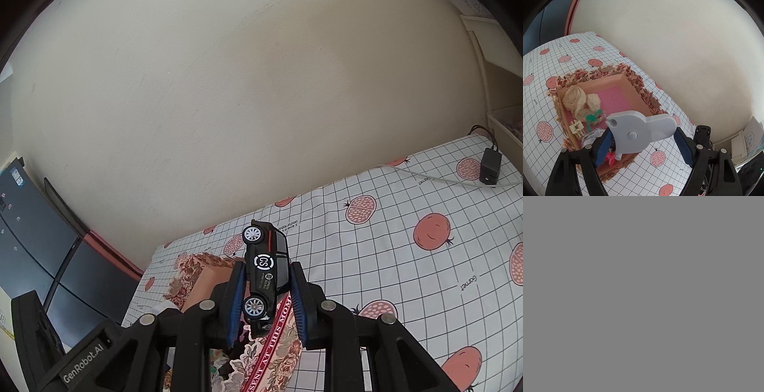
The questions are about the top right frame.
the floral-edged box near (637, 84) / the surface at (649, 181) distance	31.8 centimeters
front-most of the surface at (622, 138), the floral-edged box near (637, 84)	the surface at (622, 138)
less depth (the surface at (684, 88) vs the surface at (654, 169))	the surface at (654, 169)
